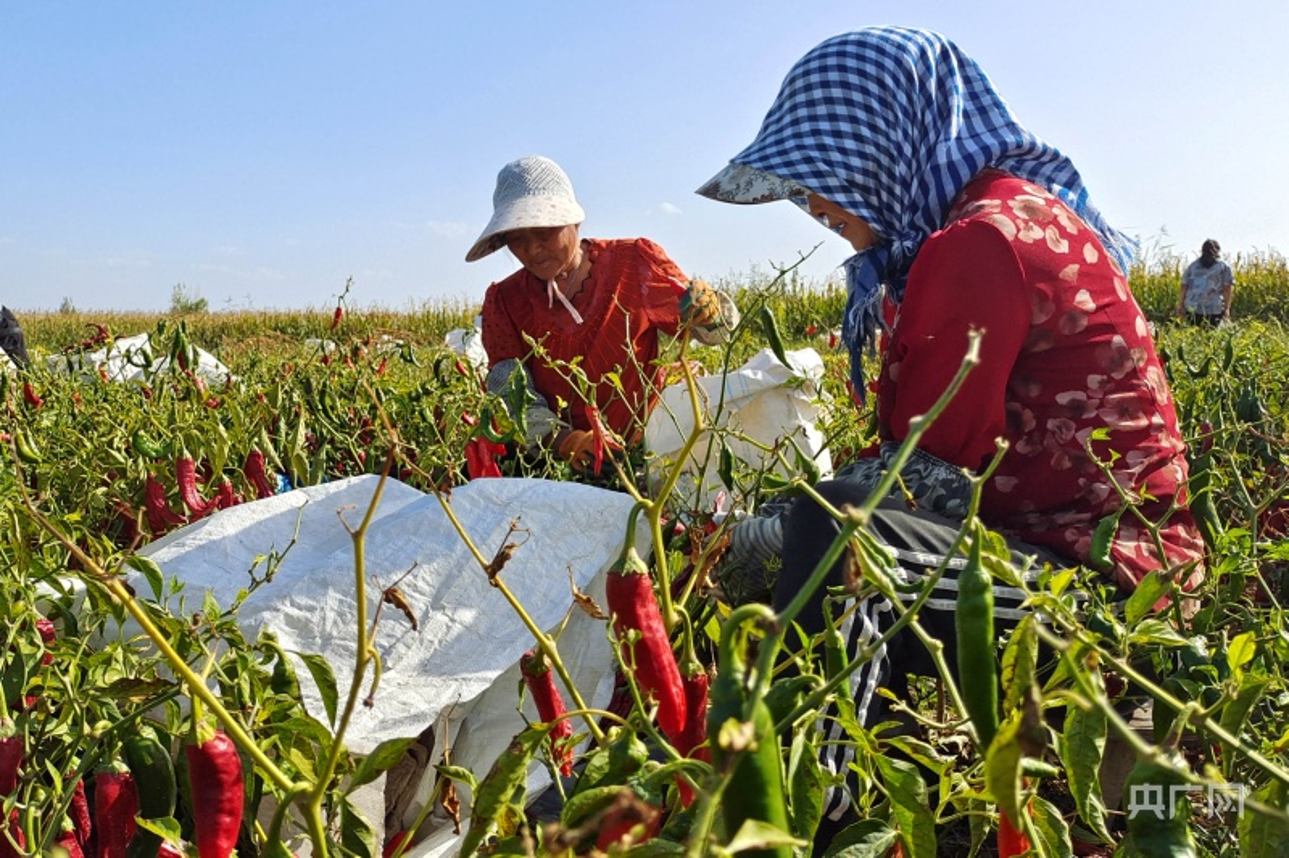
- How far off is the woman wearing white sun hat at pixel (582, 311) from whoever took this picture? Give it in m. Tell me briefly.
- The camera is 3.63 m from the woman wearing white sun hat at pixel (582, 311).
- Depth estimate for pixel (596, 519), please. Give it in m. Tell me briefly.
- Looks like 2.34 m.
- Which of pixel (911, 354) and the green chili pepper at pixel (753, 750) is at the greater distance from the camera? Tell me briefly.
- Pixel (911, 354) is the farther one.
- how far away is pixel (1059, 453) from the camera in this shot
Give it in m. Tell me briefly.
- Close to 2.25 m.
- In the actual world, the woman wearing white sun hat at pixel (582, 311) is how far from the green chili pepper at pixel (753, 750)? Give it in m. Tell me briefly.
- Straight line: 2.49 m.
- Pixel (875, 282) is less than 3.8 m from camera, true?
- Yes
